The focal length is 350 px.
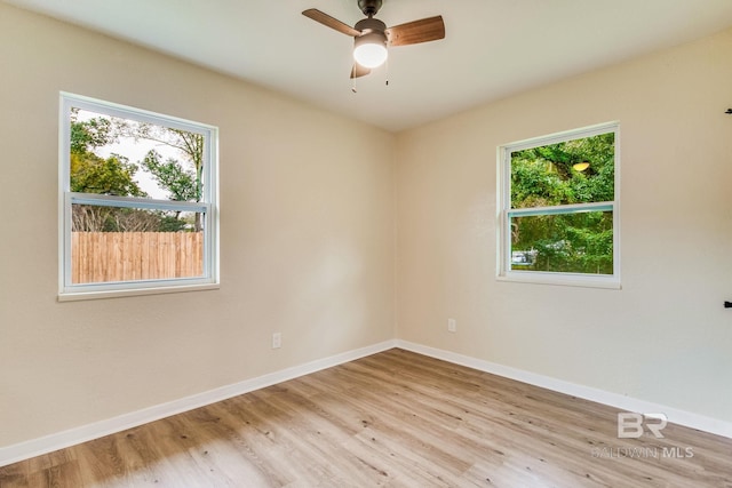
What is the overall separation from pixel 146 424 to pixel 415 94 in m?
3.27

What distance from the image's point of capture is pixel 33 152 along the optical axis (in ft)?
6.58

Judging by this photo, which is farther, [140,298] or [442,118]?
[442,118]

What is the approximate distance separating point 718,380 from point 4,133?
4526 mm

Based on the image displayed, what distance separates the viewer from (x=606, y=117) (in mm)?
2635

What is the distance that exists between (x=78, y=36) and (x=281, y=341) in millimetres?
2580

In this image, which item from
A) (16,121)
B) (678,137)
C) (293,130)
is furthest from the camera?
(293,130)

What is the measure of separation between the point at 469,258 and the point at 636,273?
1336 mm

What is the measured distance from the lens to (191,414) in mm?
2480

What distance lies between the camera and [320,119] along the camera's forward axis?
3.42 meters

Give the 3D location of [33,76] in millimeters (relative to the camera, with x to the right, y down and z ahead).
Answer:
(-1920, -972, 2002)

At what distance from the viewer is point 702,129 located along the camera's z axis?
89.4 inches

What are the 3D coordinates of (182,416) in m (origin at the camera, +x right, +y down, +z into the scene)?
(-1.29, 1.22, 2.44)

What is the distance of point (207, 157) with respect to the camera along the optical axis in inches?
108

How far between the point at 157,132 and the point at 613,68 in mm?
3405

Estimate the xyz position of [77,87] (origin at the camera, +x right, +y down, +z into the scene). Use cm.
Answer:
(-178, -97, 213)

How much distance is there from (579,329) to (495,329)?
2.34 feet

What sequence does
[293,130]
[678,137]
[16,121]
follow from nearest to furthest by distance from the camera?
1. [16,121]
2. [678,137]
3. [293,130]

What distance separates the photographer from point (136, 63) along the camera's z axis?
7.66 ft

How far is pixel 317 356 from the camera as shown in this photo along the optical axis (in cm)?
340

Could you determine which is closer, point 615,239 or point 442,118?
point 615,239

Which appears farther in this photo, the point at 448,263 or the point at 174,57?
the point at 448,263

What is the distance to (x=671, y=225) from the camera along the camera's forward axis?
2.38 m
